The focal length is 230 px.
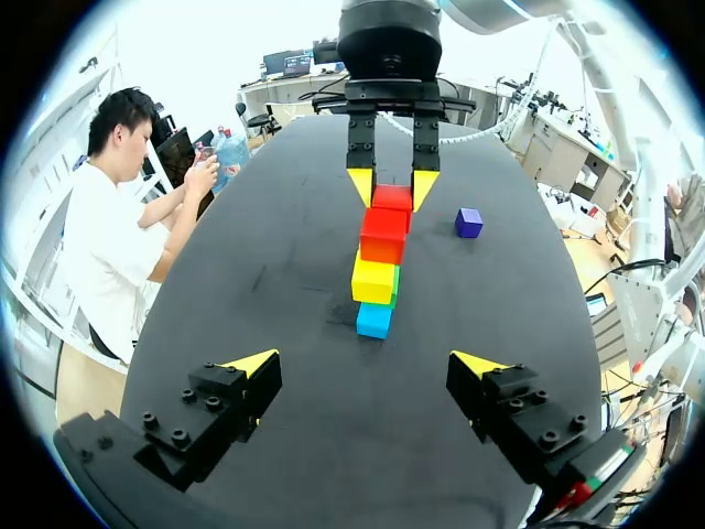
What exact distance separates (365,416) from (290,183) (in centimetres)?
38.9

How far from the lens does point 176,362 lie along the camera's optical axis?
20.2 cm

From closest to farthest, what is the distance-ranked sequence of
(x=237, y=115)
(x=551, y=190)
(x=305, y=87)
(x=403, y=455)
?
(x=403, y=455) < (x=551, y=190) < (x=237, y=115) < (x=305, y=87)

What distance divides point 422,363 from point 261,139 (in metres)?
2.676

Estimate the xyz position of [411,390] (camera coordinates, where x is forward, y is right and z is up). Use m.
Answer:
(0.200, 0.047, -0.117)

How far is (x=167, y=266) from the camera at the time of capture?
17.57 inches

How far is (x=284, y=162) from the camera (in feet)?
1.465

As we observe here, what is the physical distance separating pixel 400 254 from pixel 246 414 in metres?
0.138

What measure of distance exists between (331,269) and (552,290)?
0.322m

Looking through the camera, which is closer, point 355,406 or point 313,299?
point 355,406

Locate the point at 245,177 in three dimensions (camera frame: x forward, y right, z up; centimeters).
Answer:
(41.9, -25.1, 19.4)

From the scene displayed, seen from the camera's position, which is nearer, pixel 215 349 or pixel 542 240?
pixel 215 349

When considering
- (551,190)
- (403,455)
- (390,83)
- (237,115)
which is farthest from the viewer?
(237,115)

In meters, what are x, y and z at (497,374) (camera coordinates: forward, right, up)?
(0.066, 0.047, -0.037)

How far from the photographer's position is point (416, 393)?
0.646 ft

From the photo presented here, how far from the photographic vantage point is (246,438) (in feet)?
0.200

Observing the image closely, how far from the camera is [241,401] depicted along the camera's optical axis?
0.208ft

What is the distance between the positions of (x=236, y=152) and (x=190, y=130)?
0.685 metres

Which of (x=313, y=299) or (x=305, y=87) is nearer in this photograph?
(x=313, y=299)

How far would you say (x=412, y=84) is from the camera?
0.138 metres

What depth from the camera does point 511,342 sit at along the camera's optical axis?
0.725 ft

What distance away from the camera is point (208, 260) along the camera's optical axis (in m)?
0.293

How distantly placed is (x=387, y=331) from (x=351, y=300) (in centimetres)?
6.2
